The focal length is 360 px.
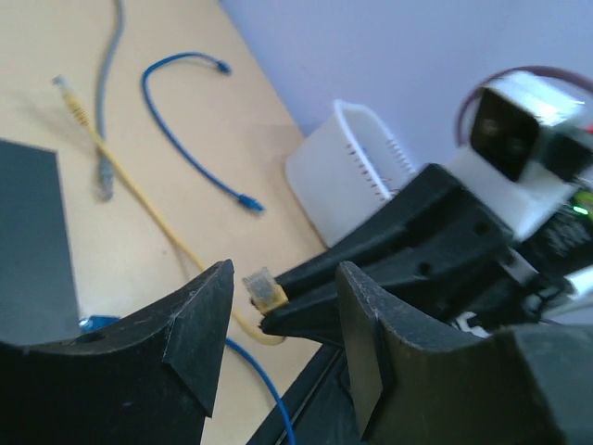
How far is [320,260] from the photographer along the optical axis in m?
0.18

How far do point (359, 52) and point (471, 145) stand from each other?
0.62 metres

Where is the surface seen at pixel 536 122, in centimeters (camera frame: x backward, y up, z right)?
(-16.5, 4.8, 10.9)

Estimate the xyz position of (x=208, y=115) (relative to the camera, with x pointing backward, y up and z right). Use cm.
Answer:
(-54.1, 16.8, -13.6)

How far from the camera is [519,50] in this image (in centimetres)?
62.3

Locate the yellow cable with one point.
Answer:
(137,192)

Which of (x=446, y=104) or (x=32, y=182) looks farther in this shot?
(x=446, y=104)

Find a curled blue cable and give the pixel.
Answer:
(175,141)

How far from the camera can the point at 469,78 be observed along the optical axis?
2.182ft

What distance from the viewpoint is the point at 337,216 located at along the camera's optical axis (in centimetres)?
57.8

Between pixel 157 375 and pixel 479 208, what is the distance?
16.5 centimetres

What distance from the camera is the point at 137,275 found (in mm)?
322

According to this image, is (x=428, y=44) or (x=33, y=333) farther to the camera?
(x=428, y=44)

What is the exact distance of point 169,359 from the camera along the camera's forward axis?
0.08m

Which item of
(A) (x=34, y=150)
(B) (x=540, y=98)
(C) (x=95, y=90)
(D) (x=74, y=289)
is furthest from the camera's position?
(C) (x=95, y=90)

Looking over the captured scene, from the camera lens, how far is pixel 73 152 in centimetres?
33.4

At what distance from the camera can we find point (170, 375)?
78 mm

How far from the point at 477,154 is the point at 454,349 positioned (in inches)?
7.18

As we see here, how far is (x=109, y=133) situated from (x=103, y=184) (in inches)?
2.80
